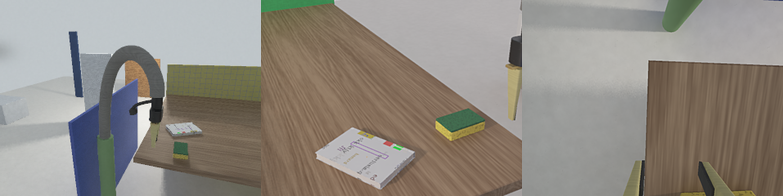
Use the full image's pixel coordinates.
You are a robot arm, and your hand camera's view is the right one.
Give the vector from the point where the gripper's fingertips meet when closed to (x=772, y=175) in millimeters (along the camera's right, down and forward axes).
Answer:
(145, 45, 86)

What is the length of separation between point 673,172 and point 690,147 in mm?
40

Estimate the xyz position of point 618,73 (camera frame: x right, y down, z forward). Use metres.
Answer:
(-0.169, -0.121, 0.888)

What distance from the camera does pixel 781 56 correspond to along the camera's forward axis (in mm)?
890

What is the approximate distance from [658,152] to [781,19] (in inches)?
38.78

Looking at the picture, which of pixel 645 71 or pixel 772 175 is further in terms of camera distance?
pixel 645 71

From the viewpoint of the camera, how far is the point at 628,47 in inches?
34.08

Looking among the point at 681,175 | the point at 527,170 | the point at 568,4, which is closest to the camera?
the point at 681,175

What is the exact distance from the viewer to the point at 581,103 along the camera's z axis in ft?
2.992

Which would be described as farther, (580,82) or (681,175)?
(580,82)

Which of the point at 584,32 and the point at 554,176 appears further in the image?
the point at 554,176

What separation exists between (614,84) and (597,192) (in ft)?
2.037

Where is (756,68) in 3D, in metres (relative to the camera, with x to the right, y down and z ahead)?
(0.124, -0.036, 0.212)

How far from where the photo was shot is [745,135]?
228 mm

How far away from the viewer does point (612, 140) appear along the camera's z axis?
953 mm

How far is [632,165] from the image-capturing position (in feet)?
3.223

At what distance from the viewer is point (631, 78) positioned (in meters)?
0.894

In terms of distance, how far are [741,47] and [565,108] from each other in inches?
36.85

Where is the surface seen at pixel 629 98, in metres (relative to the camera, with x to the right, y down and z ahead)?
(-0.116, 0.004, 0.913)

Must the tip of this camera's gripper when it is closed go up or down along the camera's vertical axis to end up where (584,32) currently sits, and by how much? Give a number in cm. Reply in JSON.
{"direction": "up", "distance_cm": 36.9}

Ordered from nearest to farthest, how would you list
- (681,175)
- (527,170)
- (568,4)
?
(681,175) → (568,4) → (527,170)

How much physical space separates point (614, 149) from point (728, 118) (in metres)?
0.836

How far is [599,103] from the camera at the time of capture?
913 mm

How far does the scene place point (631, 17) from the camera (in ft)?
2.756

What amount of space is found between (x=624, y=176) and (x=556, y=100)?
0.547m

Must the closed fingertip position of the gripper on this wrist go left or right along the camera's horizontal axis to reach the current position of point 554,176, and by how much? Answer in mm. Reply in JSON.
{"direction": "left", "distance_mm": 561}

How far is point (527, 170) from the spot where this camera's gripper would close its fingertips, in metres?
1.127
